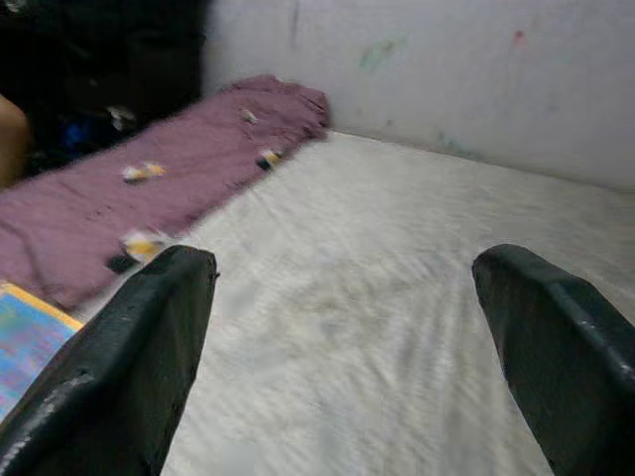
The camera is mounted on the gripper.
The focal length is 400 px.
point (265, 147) range from camera: 1.15 m
farther target (point (263, 338), point (342, 411)): point (263, 338)
point (447, 350) / point (265, 147) distance: 0.78 m
farther from viewpoint point (144, 248) vs point (125, 331): point (144, 248)
point (255, 195) depth value: 0.96 m
Euclidean point (144, 248)–point (263, 338): 0.29 m
depth of point (447, 350): 0.59 m
